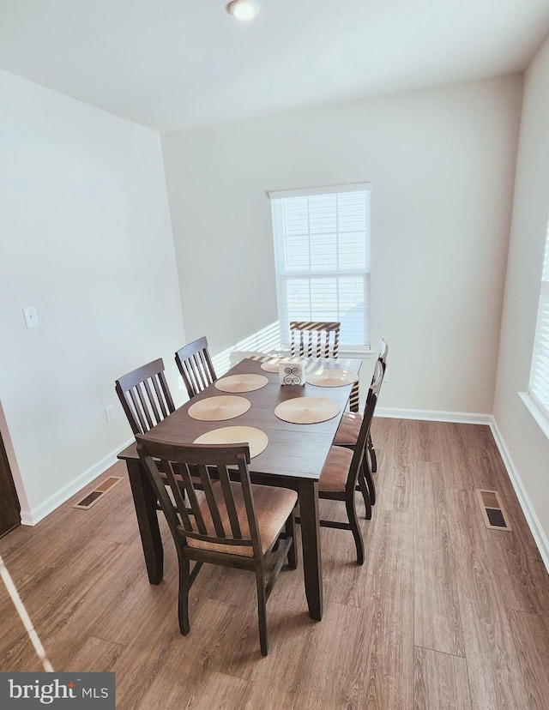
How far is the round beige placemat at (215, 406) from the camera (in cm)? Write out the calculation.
Edges: (187, 411), (250, 405)
Actual size ≈ 34.6 cm
Size in pixels = √((250 − 187)² + (411 − 405)²) = 63 px
Focal length ≈ 390 px
Depth = focal length × actual size ÷ size in pixels = 390 × 34.6 ÷ 63 = 214.2 cm
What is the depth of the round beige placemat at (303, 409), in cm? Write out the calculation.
Edges: (274, 410), (340, 410)
Actual size ≈ 34.1 cm
Size in pixels = 340 − 274 = 66 px
Depth = focal length × actual size ÷ size in pixels = 390 × 34.1 ÷ 66 = 201.5 cm
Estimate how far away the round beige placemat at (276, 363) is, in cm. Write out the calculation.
Edges: (261, 363), (303, 364)
Actual size ≈ 30.4 cm
Size in pixels = √((303 − 261)² + (364 − 363)²) = 42 px
Depth = focal length × actual size ÷ size in pixels = 390 × 30.4 ÷ 42 = 282.3 cm
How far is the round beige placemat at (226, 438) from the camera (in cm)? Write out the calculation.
Edges: (204, 433), (265, 449)
Actual size ≈ 29.1 cm
Size in pixels = √((265 − 204)² + (449 − 433)²) = 63 px
Depth = focal length × actual size ÷ size in pixels = 390 × 29.1 ÷ 63 = 180.1 cm
